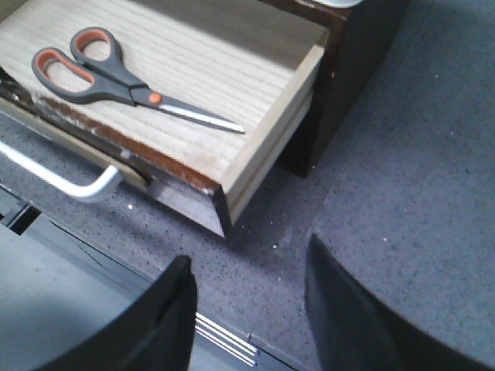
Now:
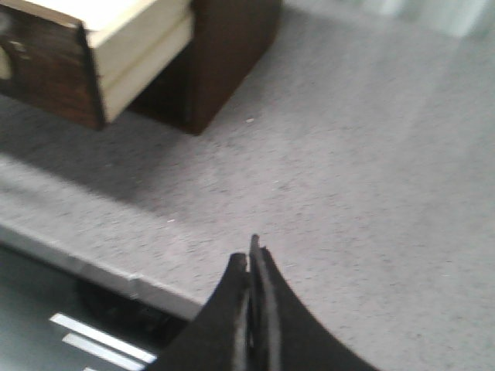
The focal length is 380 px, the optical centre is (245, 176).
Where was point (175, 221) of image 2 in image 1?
[284, 280]
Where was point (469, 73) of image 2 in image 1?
out of view
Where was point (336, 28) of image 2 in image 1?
[466, 24]
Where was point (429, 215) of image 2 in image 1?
out of view
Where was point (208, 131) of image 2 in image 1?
[315, 173]
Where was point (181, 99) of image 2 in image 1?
[292, 150]
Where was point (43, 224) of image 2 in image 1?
hidden
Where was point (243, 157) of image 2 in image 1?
[351, 206]
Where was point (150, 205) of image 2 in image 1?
[261, 260]
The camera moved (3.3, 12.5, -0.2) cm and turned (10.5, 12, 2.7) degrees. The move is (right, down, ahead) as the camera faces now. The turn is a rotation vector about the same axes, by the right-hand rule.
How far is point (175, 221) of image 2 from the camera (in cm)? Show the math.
Same point in image 1: (284, 280)
Lens distortion: small
With the camera's turn undone = (284, 280) rotated by (-10.5, -12, -2.7) degrees = (211, 360)
Shift in y = 360 − 221 = 139 px
Pixels from centre = 360 − 176 = 184 px
Depth = (focal length × move down − pixels from centre × move ahead) / shift = (380 × 12.5 − 184 × (-0.2)) / 139 = (4750 − (-36.8)) / 139 = 4786.8 / 139 = 34.4 cm
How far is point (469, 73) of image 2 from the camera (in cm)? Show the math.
Same point in image 1: out of view, so can't triangulate
Depth ≈ 59.5 cm
